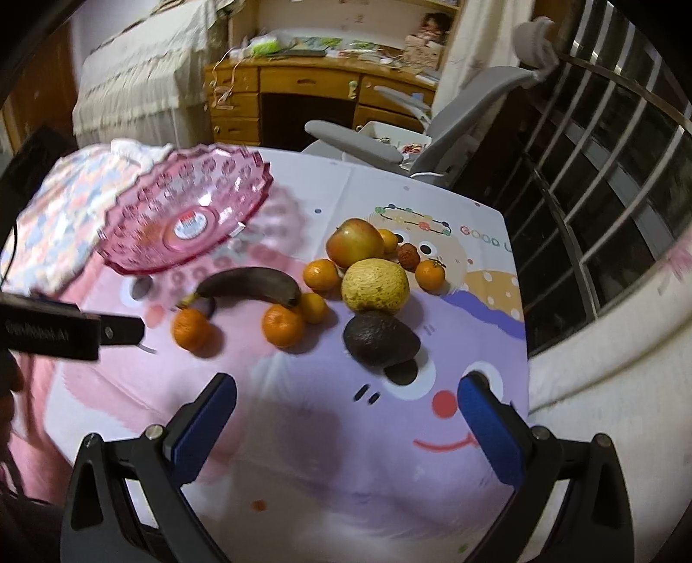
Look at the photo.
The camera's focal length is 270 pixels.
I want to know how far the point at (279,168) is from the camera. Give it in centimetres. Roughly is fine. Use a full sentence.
The point at (279,168) sits 44 centimetres from the camera.
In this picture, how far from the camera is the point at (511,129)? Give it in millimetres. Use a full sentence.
The point at (511,129) is at a depth of 617 millimetres.
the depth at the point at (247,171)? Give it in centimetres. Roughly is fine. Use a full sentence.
Measured from the camera, the point at (247,171) is 35 centimetres away.
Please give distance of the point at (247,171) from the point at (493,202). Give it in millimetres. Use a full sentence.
The distance separating the point at (247,171) and the point at (493,202) is roughly 821 millimetres.
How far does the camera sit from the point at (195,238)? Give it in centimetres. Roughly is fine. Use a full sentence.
Seen from the camera, the point at (195,238) lies at a depth of 34 centimetres.
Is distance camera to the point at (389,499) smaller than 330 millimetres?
yes
